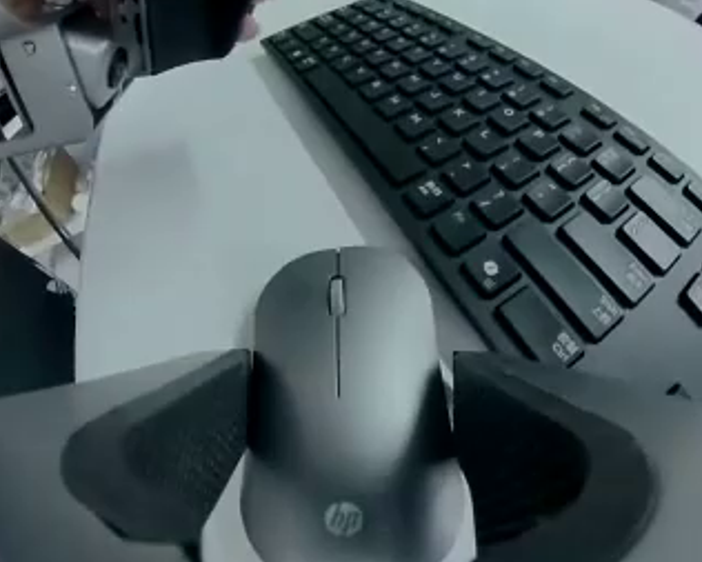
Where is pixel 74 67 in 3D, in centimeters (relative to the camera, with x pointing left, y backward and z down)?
(9.6, -7.9, -6.6)

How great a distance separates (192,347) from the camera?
5.52 inches

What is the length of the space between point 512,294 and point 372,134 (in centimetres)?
9.8

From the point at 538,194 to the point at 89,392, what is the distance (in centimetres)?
15.5

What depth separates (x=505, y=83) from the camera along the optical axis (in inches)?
5.89

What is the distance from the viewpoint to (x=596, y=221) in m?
0.11

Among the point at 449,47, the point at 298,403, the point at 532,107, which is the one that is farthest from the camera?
the point at 449,47

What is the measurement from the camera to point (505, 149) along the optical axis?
0.14 m

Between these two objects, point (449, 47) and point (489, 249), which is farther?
point (449, 47)

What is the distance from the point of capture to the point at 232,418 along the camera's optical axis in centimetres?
9.4

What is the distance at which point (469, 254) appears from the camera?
123 millimetres

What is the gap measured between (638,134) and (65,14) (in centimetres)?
24.5

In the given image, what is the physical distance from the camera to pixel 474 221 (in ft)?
0.41

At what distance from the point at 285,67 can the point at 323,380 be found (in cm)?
20.5

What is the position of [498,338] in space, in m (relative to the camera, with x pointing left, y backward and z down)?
(-0.049, -0.111, 0.021)

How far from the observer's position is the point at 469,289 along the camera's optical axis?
0.390 feet

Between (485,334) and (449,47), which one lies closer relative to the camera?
(485,334)

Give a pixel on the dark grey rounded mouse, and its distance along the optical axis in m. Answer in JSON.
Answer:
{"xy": [334, 416], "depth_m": 0.095}

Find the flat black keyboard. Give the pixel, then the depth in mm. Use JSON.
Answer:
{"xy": [578, 194], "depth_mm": 121}
